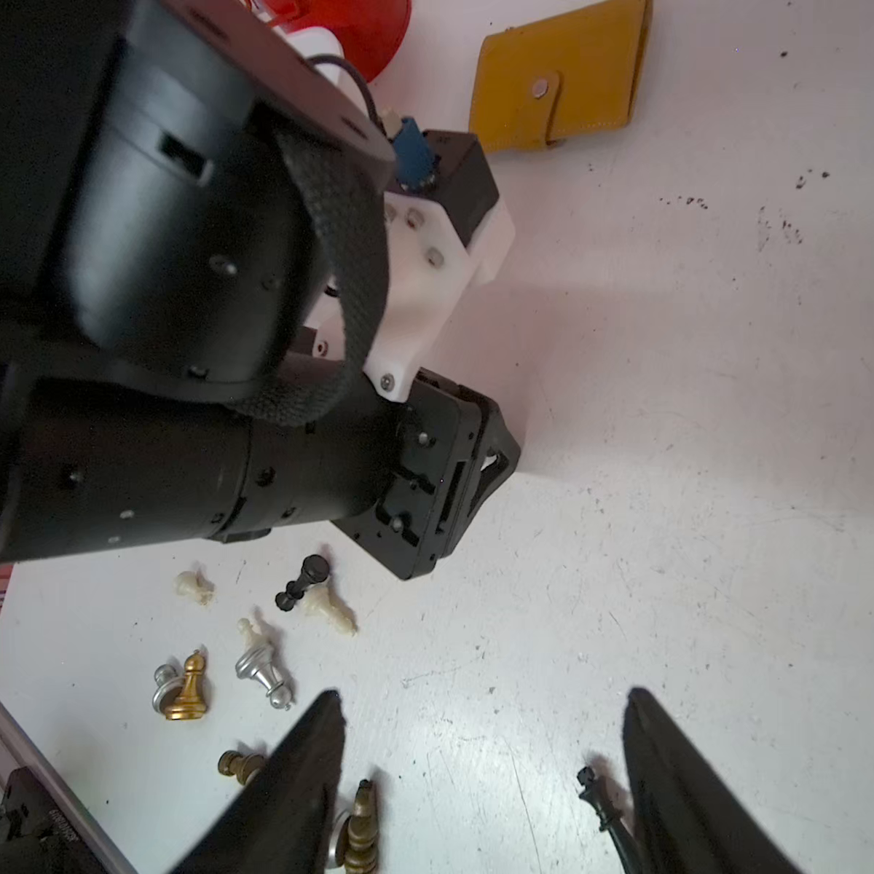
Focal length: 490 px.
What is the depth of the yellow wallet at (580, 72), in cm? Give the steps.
Real size ≈ 10.8 cm
Endpoints: (472, 103), (643, 55)
Size in the image = √((643 - 472)² + (103 - 55)²) = 178 px
Distance = focal length × real size / size in the image = 490 × 10.8 / 178 = 29.7 cm
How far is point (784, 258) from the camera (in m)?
0.227
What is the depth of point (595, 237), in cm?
27.6
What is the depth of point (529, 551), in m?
0.261
